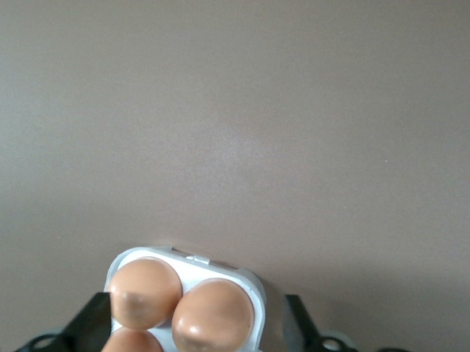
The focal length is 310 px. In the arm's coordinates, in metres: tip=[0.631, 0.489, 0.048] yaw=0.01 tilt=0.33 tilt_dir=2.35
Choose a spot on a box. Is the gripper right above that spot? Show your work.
Box: pixel (195, 270)
Going straight down, the gripper lands at: (200, 302)
Offset right in the image ~ -0.010 m
Offset up in the image ~ 0.013 m
Image right, in the arm's axes = (cos(yaw), sin(yaw)) = (cos(0.01), sin(0.01)) = (1.000, 0.010)
Image up, in the arm's axes = (-sin(yaw), cos(yaw)) = (-0.010, 1.000)
Move = offset right * image right + offset up * image up = -0.010 * (1.000, 0.010) + 0.013 * (-0.010, 1.000) = (-0.010, 0.013) m
New position = tip + move = (0.631, 0.489) + (-0.010, 0.013) = (0.621, 0.502) m
Length of the move = sqrt((-0.010)**2 + 0.013**2) = 0.016 m
Lined up (within 0.02 m)? 0.016 < 0.02, so yes
